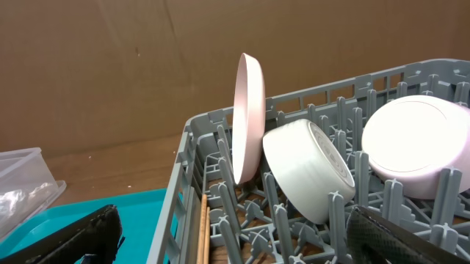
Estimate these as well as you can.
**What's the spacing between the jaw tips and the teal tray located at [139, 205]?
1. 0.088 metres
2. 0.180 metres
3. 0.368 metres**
3

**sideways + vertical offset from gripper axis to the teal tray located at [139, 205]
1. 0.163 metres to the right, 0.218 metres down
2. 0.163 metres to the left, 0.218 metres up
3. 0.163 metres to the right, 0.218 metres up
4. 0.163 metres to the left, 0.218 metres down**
4

